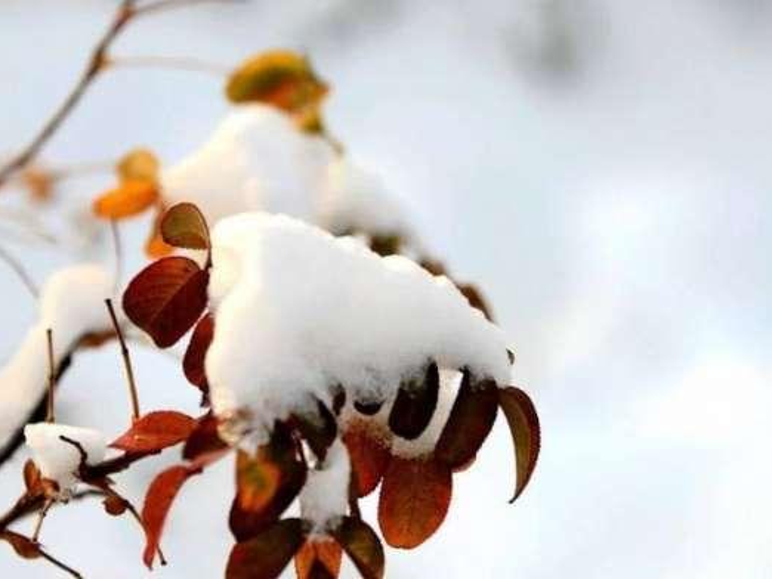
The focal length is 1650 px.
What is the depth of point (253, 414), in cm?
34.5
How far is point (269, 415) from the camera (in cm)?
34.6
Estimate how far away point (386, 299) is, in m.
0.381
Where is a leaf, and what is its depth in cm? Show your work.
Pixel: (521, 434)
Edges: (515, 387), (521, 494)
Size in the image = sqrt((521 - 515)**2 + (494 - 387)**2) = 107 px
Real size ~ 2.5 cm
Distance = focal length * real size / size in the image = 1650 * 2.5 / 107 = 38.6 cm
